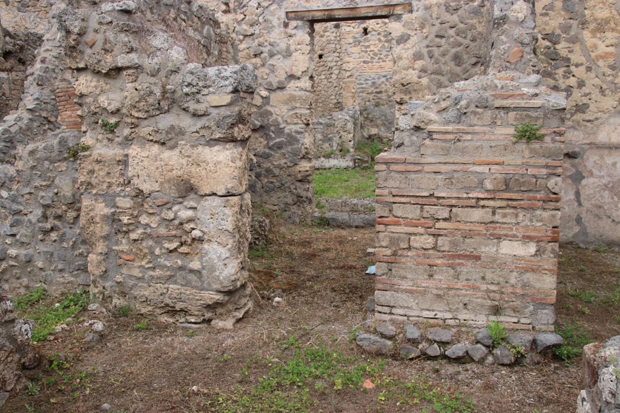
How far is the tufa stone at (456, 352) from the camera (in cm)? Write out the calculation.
Opposite edges: (445, 352), (467, 352)
True span ≈ 16.2 cm
Span in the image = 467 - 445 = 22 px
Focal length ≈ 500 px
Depth = focal length · true span / span in the image = 500 · 16.2 / 22 = 368.2 cm
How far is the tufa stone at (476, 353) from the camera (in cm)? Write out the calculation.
Opposite edges: (467, 351), (488, 351)
True span ≈ 16.0 cm
Span in the image = 488 - 467 = 21 px
Depth = focal length · true span / span in the image = 500 · 16.0 / 21 = 381.0 cm
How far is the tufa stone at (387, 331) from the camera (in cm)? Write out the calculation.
Opposite edges: (375, 329), (396, 329)
True span ≈ 16.0 cm
Span in the image = 396 - 375 = 21 px
Depth = focal length · true span / span in the image = 500 · 16.0 / 21 = 381.0 cm
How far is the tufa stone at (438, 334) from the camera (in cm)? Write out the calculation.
Opposite edges: (426, 333), (452, 337)
True span ≈ 19.1 cm
Span in the image = √((452 - 426)² + (337 - 333)²) = 26 px
Depth = focal length · true span / span in the image = 500 · 19.1 / 26 = 367.3 cm
